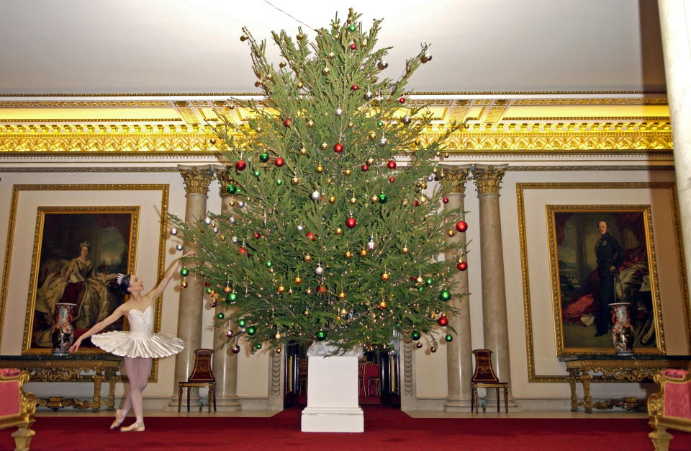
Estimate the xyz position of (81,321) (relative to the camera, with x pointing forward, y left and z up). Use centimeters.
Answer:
(1062, 477, -174)

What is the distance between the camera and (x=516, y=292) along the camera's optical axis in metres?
10.6

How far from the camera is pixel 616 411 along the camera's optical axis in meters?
9.74

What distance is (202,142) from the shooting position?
1095 centimetres

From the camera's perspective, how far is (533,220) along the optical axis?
10.9 meters

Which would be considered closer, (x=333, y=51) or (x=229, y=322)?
(x=333, y=51)

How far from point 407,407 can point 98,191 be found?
274 inches

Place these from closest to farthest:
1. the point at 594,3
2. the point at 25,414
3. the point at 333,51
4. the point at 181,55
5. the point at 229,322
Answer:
1. the point at 25,414
2. the point at 333,51
3. the point at 594,3
4. the point at 181,55
5. the point at 229,322

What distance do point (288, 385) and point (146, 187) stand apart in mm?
4548

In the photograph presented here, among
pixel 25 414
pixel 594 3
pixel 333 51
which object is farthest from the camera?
pixel 594 3

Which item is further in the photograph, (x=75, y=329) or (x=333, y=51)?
(x=75, y=329)

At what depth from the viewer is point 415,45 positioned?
8078 mm

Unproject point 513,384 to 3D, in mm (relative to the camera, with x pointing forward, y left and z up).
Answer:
(10289, -2942, -2778)

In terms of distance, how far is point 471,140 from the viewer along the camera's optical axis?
429 inches

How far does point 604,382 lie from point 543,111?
484 centimetres

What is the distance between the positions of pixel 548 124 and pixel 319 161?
669 cm

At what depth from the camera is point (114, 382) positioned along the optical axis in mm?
9812

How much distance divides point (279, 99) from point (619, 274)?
791 centimetres

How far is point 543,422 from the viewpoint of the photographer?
7.03m

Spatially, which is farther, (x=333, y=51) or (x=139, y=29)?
(x=139, y=29)

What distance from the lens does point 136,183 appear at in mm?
11180

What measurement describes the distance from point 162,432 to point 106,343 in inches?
41.4

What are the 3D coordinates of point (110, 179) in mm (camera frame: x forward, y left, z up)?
(11234, 4492, 887)
